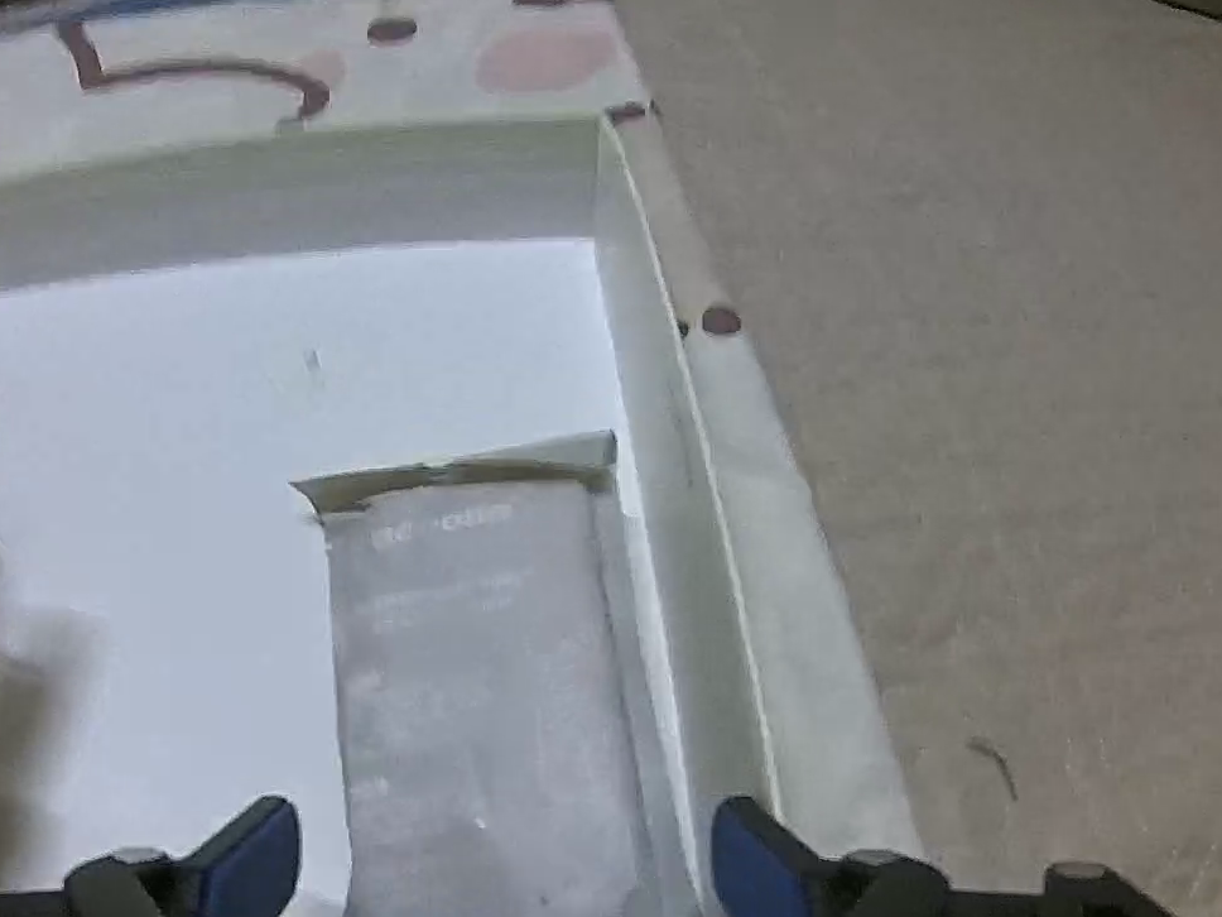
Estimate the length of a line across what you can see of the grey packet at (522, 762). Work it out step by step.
Physical size ≈ 6.7 cm
Edge pixels: (343, 792), (663, 739)
Size in pixels = √((663 - 343)² + (792 - 739)²) = 324 px
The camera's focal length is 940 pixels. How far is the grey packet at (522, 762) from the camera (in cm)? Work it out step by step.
Distance from the camera = focal length · physical size / size in pixels = 940 · 6.7 / 324 = 19.4 cm
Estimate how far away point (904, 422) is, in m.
0.283
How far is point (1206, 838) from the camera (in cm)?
20.1
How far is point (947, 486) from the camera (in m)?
0.269
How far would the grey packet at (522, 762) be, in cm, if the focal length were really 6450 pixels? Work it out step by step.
Distance from the camera = focal length · physical size / size in pixels = 6450 · 6.7 / 324 = 133.4 cm
